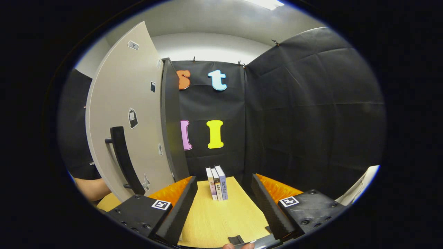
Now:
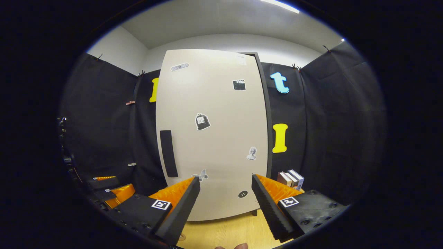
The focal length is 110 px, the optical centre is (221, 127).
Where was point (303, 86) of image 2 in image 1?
[245, 83]
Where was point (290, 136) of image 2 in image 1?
[226, 132]
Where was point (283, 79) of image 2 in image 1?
[223, 76]
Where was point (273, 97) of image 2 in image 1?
[208, 94]
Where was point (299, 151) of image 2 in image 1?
[239, 147]
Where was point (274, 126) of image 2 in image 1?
[208, 123]
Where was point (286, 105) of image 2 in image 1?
[222, 102]
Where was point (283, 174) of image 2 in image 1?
[209, 170]
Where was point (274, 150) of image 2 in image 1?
[209, 146]
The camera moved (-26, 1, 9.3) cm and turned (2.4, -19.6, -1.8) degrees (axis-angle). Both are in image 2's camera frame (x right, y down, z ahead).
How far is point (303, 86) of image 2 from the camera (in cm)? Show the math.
In image 1: (245, 83)
Lens distortion: too large to triangulate
Depth ≈ 90.2 cm
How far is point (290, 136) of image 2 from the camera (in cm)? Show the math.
In image 1: (226, 132)
Lens distortion: too large to triangulate
Depth ≈ 93.4 cm
